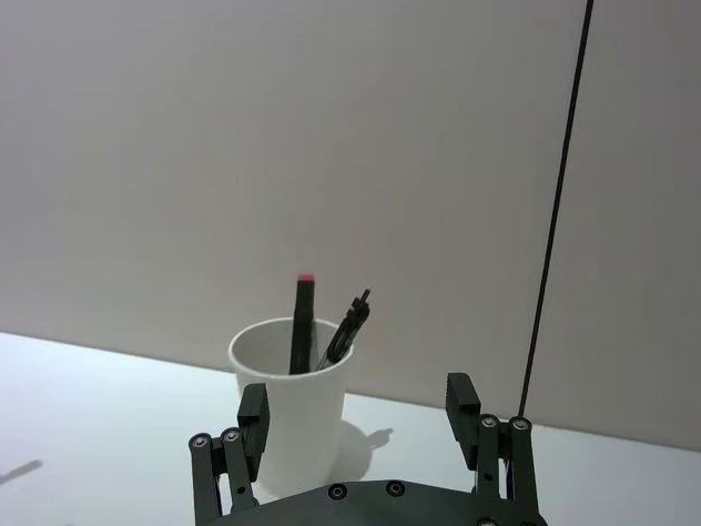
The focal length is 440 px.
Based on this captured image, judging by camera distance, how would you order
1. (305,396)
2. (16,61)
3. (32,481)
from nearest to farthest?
1. (305,396)
2. (32,481)
3. (16,61)

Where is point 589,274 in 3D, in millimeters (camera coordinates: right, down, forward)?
(188, 9, 344)

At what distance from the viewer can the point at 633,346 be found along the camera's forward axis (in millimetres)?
353

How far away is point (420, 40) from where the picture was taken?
0.321 metres

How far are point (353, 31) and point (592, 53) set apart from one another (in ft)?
0.555

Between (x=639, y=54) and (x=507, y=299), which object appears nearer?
(x=639, y=54)

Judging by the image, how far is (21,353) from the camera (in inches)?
19.80

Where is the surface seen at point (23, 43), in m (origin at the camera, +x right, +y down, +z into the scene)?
(-0.315, -0.212, 0.415)

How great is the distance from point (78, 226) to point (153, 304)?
0.389 ft

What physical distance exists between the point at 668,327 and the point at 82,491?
0.475m

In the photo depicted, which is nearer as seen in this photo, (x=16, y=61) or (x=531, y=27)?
(x=531, y=27)

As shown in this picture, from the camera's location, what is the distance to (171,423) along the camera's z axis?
1.321ft

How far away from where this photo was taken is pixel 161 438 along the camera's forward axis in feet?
1.262

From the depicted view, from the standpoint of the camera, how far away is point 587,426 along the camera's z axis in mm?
389

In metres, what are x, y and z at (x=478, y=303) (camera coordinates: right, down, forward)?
(0.110, 0.035, 0.377)

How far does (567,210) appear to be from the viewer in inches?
13.09

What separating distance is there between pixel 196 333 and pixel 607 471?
408 millimetres

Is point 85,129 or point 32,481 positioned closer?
point 32,481

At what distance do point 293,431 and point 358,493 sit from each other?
205mm

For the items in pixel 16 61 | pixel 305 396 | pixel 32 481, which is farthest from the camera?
pixel 16 61

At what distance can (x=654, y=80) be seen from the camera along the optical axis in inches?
11.39

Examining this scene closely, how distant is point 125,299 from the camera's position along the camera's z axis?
0.488m

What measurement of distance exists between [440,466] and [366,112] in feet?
0.969
